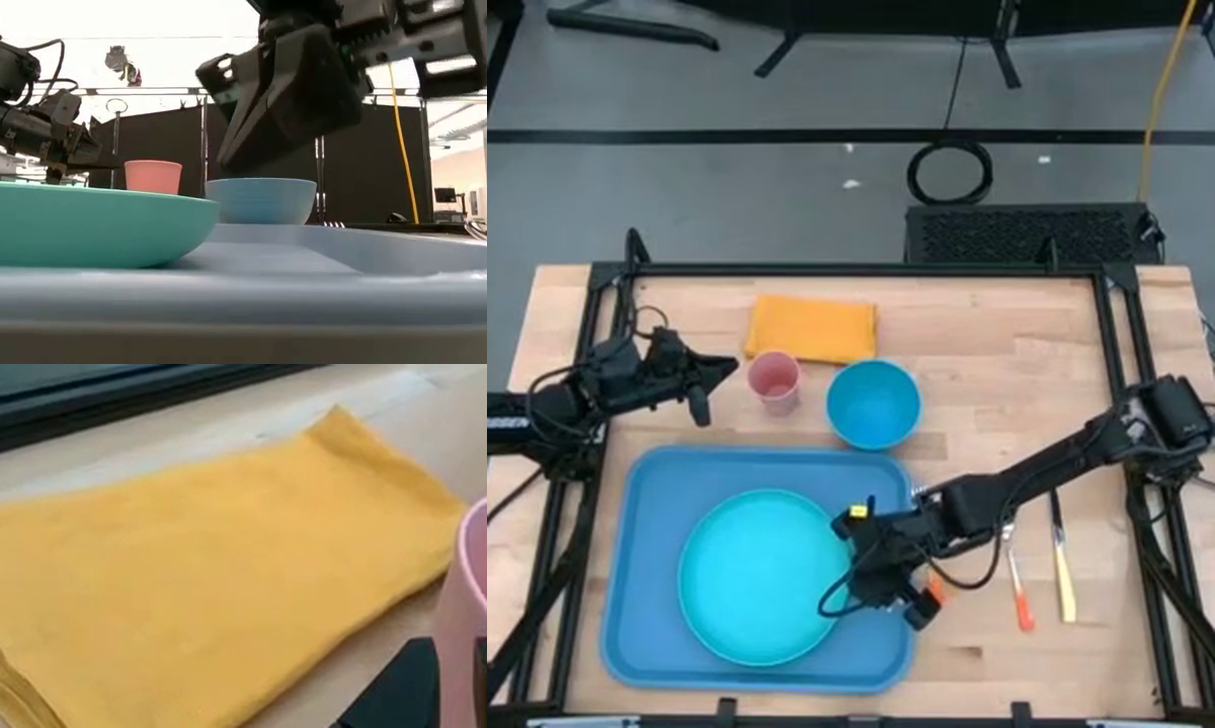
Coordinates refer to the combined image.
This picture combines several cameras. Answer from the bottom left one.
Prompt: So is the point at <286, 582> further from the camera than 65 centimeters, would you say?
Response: no

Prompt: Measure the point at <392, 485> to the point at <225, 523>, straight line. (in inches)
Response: 3.7

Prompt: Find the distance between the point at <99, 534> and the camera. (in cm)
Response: 26.3

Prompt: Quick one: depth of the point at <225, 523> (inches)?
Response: 11.1

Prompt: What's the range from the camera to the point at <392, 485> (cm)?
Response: 32.4

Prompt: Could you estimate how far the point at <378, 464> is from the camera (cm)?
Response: 33.0

